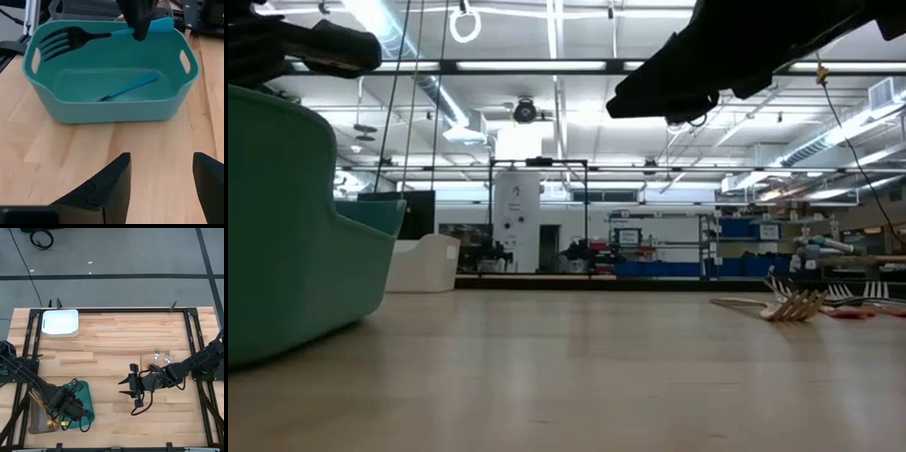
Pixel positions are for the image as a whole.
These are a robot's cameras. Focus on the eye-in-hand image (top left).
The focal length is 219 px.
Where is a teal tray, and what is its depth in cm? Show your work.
Pixel: (66, 111)
Edge pixels: (24, 73), (199, 68)
Apparent span = √((199 - 24)² + (73 - 68)²) = 175 px
Physical span ≈ 20.2 cm
Depth = focal length × physical span / apparent span = 219 × 20.2 / 175 = 25.3 cm
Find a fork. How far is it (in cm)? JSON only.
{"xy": [75, 36], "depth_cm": 32.3}
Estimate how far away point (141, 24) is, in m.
0.28
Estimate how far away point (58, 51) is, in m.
0.32
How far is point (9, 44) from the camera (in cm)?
37.9
